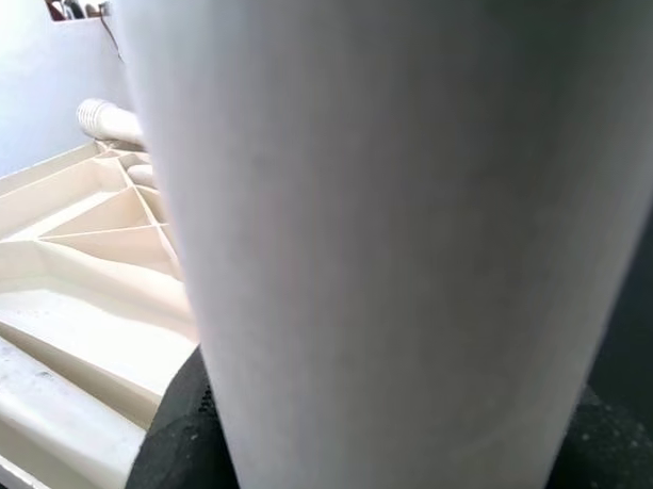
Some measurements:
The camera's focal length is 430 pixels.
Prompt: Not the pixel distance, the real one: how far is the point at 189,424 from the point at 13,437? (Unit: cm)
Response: Approximately 15 centimeters.

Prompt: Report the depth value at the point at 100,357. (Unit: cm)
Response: It's roughly 21 centimeters from the lens.

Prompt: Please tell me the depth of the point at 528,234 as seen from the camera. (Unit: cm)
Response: I'd estimate 5 centimeters.

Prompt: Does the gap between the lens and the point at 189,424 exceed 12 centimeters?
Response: no

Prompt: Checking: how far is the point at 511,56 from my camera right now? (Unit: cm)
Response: 4 centimeters, roughly.

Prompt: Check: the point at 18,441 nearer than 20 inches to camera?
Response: yes

